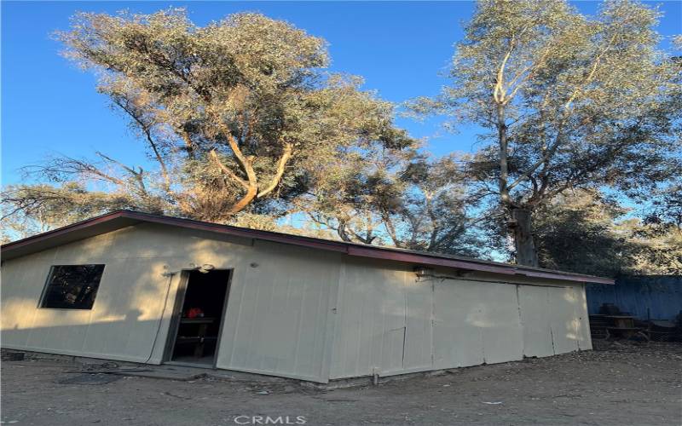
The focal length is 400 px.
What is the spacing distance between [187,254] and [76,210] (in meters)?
11.8

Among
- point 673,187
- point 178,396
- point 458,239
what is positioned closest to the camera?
point 178,396

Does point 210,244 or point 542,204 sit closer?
point 210,244

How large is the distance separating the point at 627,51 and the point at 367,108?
375 inches

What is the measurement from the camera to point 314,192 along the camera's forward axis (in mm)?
18828

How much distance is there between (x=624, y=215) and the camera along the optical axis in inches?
678

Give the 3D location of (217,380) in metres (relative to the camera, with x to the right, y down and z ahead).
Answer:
(-1.99, 2.71, 6.53)

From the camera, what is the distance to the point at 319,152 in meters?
16.1

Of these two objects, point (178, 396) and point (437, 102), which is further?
point (437, 102)

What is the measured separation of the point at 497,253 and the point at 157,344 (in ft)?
55.8

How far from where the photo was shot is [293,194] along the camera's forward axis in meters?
19.1

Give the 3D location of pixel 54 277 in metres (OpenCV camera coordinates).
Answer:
(-6.61, 1.48, 9.30)

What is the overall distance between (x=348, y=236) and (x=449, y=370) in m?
13.3

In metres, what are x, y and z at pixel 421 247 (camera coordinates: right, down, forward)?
(4.18, 1.79, 20.97)

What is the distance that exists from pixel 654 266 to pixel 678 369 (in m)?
11.4

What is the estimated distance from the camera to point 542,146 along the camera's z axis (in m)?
15.4

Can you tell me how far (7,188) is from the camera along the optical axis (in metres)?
15.0

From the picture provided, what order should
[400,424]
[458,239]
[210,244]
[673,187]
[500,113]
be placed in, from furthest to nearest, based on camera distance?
[458,239] → [500,113] → [673,187] → [210,244] → [400,424]

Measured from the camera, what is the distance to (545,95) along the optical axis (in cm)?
1559

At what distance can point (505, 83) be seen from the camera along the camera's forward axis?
54.6ft

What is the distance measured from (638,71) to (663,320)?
375 inches

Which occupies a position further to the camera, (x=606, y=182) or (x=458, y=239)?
(x=458, y=239)

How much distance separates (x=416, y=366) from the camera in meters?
6.96
